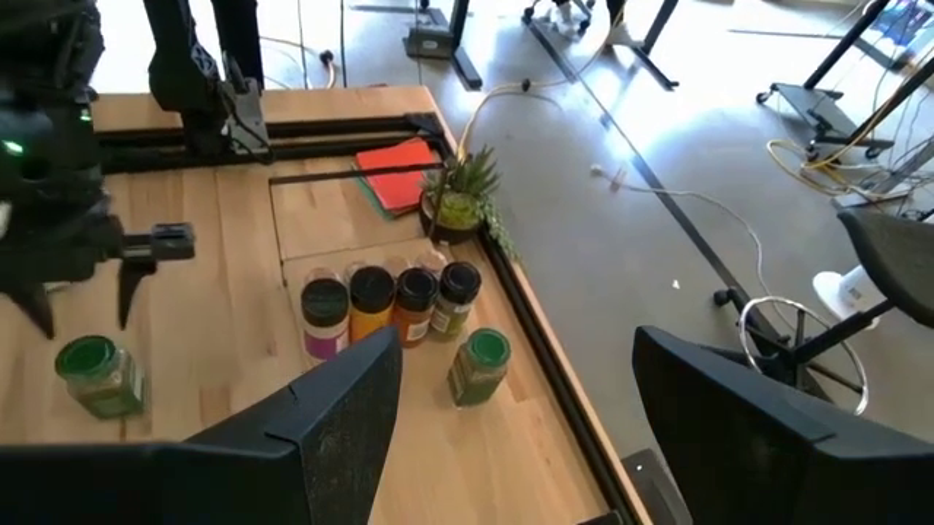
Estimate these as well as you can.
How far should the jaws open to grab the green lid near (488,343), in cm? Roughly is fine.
4
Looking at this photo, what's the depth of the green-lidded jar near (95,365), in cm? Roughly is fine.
41
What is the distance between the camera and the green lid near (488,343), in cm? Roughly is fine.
47
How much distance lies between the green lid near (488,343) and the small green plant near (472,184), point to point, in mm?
294
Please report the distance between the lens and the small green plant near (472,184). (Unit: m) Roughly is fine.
0.69
